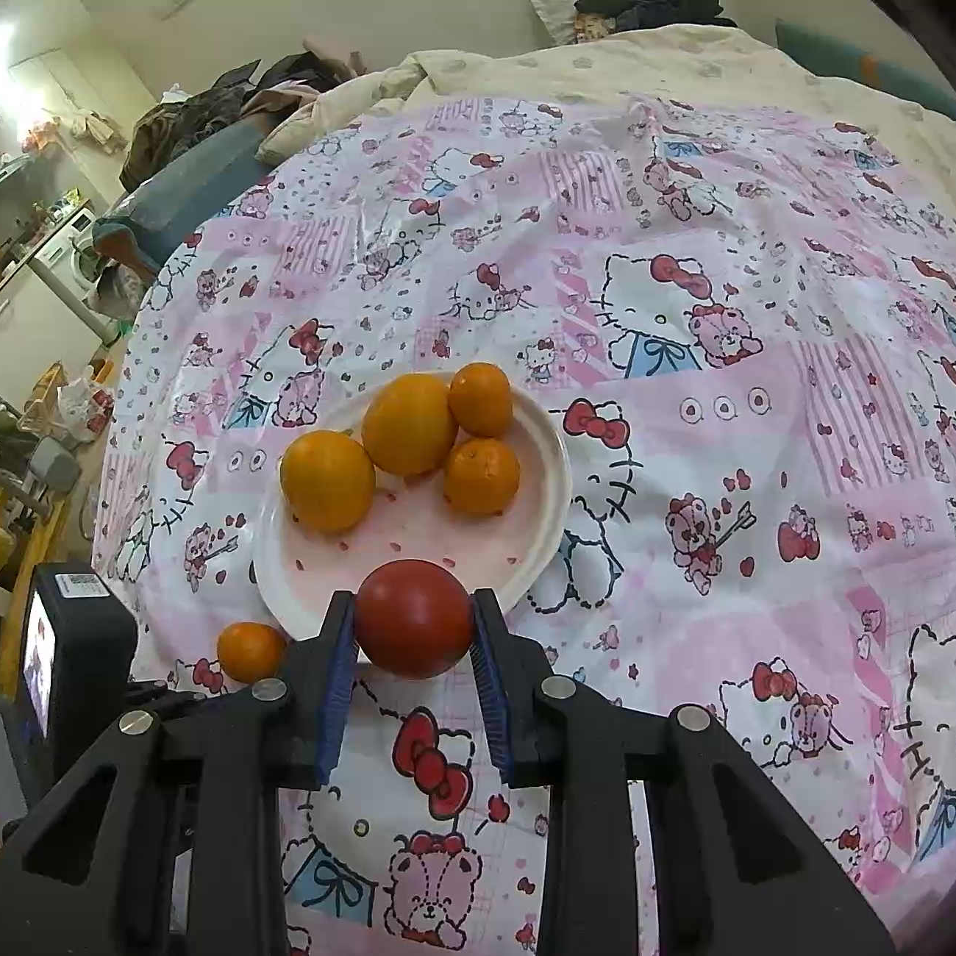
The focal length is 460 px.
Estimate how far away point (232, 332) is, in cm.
45.0
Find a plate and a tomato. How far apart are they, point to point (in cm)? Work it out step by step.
Plate: at (543, 471), depth ≈ 24.5 cm
Tomato: at (413, 618), depth ≈ 10.6 cm
Offset in the image plane ≈ 8.3 cm
Depth offset = 24.5 - 10.6 = 13.9 cm
Total distance = sqrt(offset in the image plane^2 + depth offset^2) = sqrt(8.3^2 + 13.9^2) = 16.2 cm
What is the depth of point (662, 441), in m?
0.23
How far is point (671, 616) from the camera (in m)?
0.19
